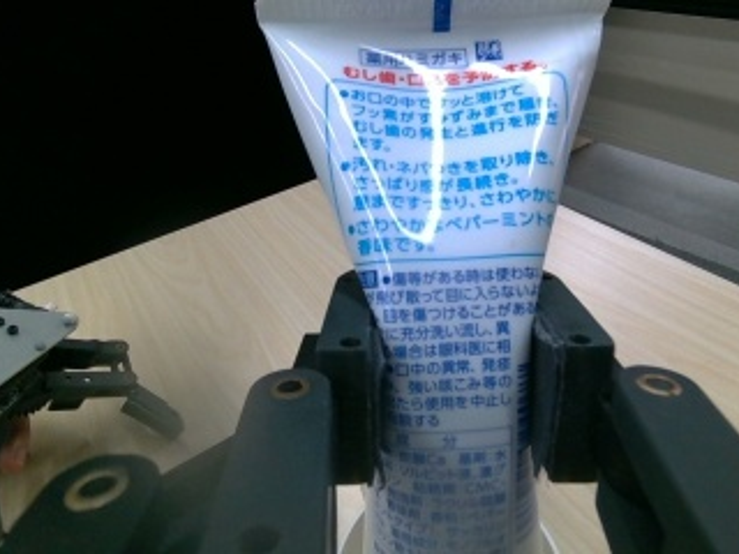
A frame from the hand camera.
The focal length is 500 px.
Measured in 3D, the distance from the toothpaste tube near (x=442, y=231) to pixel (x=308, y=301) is 365 mm.
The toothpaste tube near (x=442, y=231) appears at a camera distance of 82 mm.
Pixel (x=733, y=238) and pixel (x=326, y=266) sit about 1362 mm from each other.
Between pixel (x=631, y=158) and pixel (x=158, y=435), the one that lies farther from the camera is pixel (x=631, y=158).
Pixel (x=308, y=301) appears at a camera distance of 441 mm.
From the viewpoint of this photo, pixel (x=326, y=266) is 480 mm away.
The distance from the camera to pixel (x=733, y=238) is 1335 mm.
